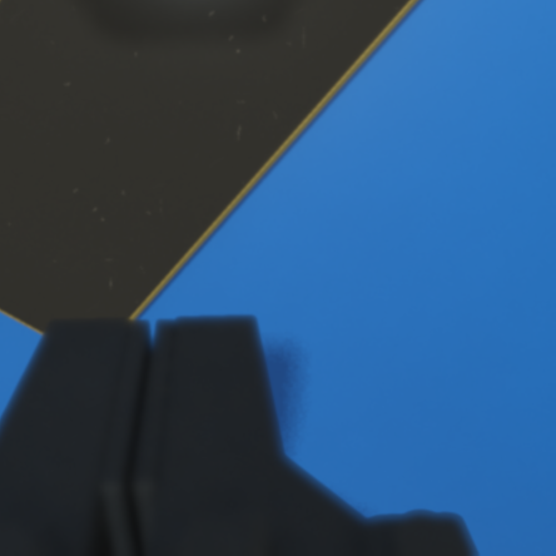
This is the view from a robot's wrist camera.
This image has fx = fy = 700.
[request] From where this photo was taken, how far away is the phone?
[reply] 17.3 cm.
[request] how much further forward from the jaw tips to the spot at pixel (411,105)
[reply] 11.6 cm.
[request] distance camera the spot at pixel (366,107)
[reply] 18.5 cm.
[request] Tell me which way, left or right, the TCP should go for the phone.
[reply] Left.
